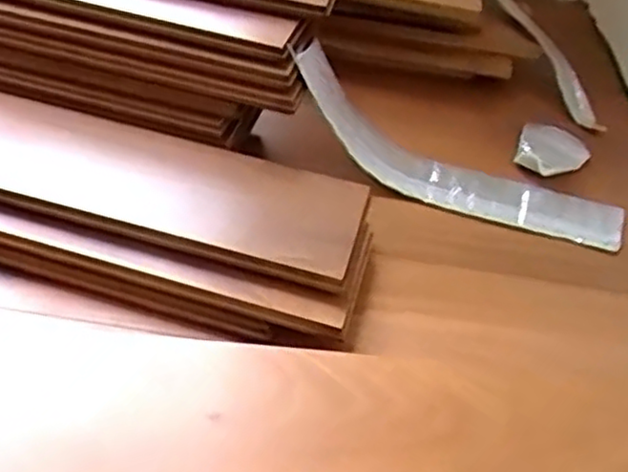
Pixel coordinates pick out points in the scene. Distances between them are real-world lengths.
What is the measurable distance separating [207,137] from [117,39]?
0.131 meters

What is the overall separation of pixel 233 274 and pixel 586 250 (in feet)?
1.144

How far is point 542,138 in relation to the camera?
31.89 inches

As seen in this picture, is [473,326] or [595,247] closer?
[473,326]

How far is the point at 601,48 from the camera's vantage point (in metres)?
0.939

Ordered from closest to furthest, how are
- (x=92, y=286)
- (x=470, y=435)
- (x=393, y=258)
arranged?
1. (x=470, y=435)
2. (x=92, y=286)
3. (x=393, y=258)

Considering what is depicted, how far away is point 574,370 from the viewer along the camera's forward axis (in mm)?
559

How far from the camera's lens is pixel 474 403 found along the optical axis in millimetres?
525

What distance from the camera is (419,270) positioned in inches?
25.67

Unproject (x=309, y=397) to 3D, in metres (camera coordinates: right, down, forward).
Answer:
(-0.003, 0.116, 0.507)

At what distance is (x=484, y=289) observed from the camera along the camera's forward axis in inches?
25.38

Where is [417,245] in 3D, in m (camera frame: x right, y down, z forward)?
(0.101, 0.009, 0.696)

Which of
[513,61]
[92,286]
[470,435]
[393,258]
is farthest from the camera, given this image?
[513,61]

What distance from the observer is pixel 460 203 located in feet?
2.390

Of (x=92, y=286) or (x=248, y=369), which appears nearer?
(x=248, y=369)

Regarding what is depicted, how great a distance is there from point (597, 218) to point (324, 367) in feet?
1.152

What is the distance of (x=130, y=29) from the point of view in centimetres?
68.2

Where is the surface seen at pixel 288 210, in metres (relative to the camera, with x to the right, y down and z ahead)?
(-0.023, -0.023, 0.632)

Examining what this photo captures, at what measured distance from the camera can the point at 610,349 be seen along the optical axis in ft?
1.902

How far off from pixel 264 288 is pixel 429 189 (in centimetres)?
24.4

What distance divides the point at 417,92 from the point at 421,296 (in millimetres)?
382

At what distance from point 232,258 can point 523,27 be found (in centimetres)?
51.9

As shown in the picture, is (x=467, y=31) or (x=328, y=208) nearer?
(x=328, y=208)
